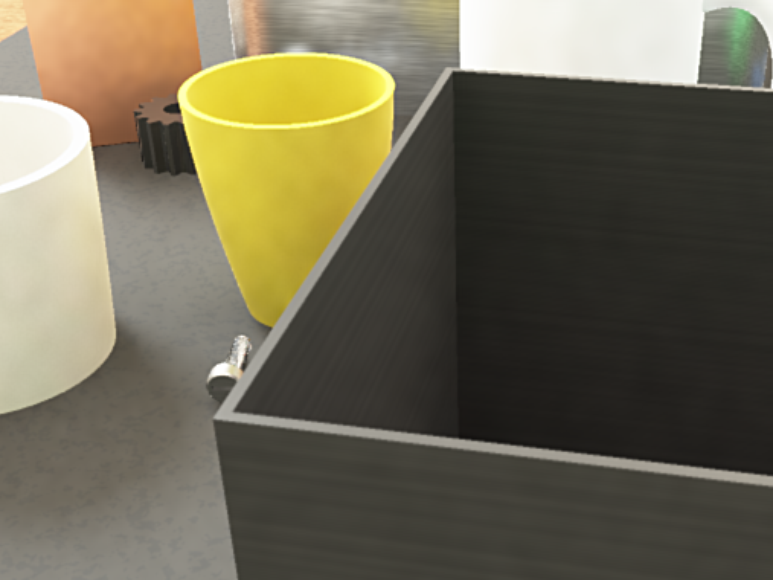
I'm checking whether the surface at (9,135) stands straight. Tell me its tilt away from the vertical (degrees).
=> 2
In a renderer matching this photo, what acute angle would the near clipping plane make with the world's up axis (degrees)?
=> 29
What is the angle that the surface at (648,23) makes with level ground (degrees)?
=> 90
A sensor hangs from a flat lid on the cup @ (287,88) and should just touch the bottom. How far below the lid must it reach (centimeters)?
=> 7
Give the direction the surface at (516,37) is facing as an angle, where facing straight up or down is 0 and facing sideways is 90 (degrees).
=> 90
